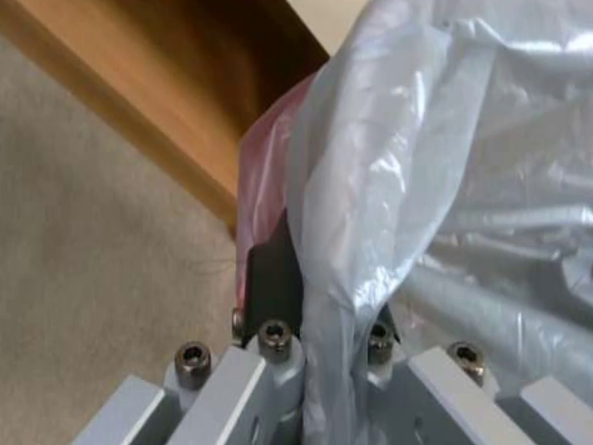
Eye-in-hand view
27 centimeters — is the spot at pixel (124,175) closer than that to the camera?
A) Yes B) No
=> B
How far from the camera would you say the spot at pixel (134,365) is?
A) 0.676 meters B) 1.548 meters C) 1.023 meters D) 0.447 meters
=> D
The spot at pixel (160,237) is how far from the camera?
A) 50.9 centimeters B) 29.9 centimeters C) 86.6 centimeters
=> A
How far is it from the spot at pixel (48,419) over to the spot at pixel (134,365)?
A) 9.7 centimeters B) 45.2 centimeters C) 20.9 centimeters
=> A
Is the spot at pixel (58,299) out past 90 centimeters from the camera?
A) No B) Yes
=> A
